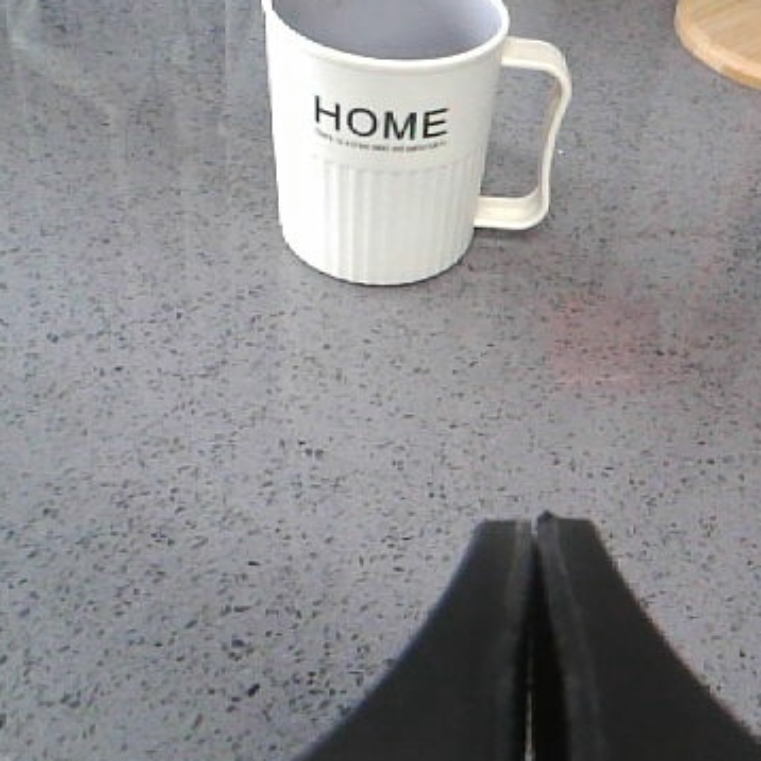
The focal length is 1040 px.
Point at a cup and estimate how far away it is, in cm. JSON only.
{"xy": [390, 43], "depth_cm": 41.5}
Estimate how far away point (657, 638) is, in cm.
8.8
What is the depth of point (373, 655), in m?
0.283
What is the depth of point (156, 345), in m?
0.357
